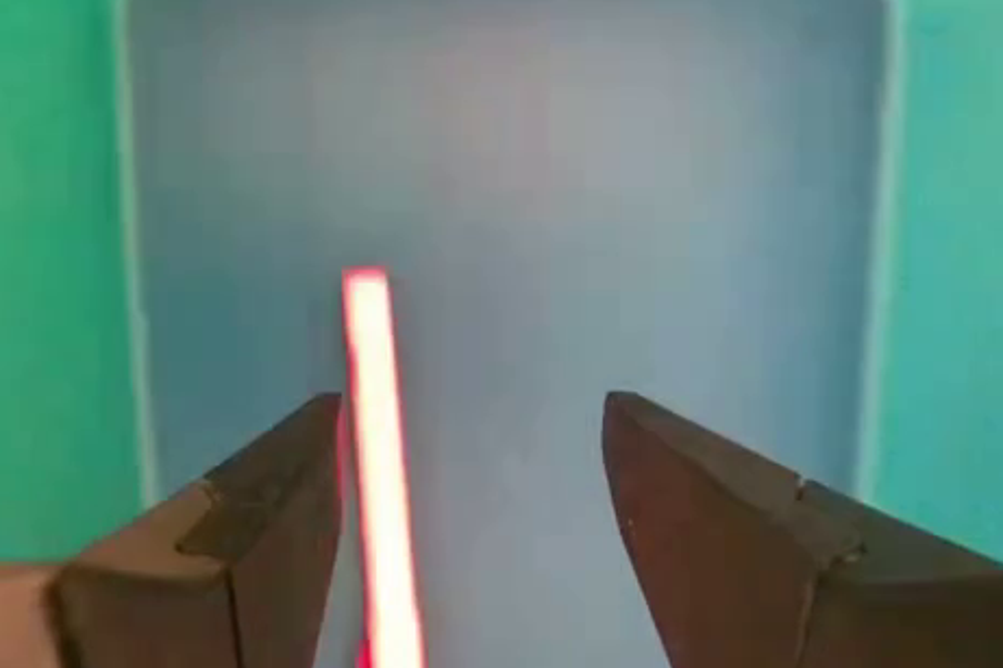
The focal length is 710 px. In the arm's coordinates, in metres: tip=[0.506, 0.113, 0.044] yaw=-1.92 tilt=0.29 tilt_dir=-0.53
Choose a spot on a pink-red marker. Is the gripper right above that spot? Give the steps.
Pink-red marker: at (366, 410)
Where the gripper would land: (453, 381)
Error right in the image ~ -0.019 m
Error up in the image ~ -0.005 m
Image right, in the arm's axes = (cos(yaw), sin(yaw)) = (cos(-1.92), sin(-1.92)) = (-0.342, -0.940)
Image up, in the arm's axes = (-sin(yaw), cos(yaw)) = (0.940, -0.342)
Move = error right * image right + error up * image up = -0.019 * (-0.342, -0.940) + (-0.005) * (0.940, -0.342) = (0.002, 0.020) m
Goal = tip + move = (0.506, 0.113) + (0.002, 0.020) = (0.508, 0.133) m
Distance to move = sqrt(0.002**2 + 0.020**2) = 0.02010 m
Lined up (within 0.02 m)? 0.02010 >= 0.02, so no
